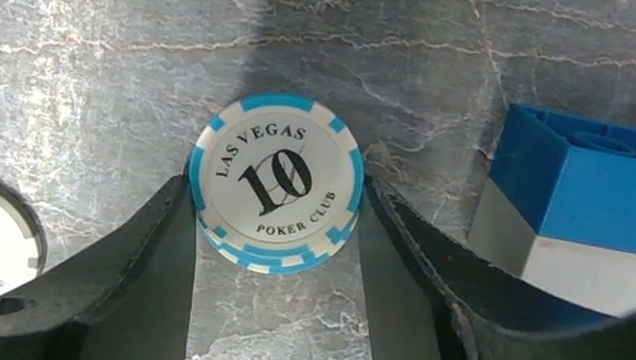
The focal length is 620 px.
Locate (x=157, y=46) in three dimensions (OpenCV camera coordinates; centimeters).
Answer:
(-3.7, -3.1, 13.9)

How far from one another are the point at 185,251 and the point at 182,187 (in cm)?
2.0

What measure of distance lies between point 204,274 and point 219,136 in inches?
1.69

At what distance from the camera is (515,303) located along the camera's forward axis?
3.02 inches

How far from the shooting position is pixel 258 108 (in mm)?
136

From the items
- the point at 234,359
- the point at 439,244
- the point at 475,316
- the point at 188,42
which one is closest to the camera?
the point at 475,316

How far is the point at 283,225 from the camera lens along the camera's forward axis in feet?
0.473

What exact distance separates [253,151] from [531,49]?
69 millimetres

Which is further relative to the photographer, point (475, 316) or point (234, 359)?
point (234, 359)

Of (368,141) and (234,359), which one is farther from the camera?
(234,359)

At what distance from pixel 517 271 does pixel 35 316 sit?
3.78 inches

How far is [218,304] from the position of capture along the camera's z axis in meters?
0.166

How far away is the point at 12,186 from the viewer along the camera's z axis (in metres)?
0.151

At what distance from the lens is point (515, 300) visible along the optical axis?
7.8 centimetres

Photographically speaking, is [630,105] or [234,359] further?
[234,359]

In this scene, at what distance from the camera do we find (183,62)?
14.1 centimetres

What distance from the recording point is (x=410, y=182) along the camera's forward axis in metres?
0.156

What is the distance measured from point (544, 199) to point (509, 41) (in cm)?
4.0

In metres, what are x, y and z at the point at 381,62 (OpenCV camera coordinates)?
(0.015, -0.027, 0.144)

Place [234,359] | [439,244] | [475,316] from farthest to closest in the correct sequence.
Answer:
[234,359], [439,244], [475,316]

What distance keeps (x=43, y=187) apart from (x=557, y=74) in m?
0.127

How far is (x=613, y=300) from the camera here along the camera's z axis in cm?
13.3

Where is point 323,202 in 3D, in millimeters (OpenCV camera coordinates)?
(1, 5, 143)
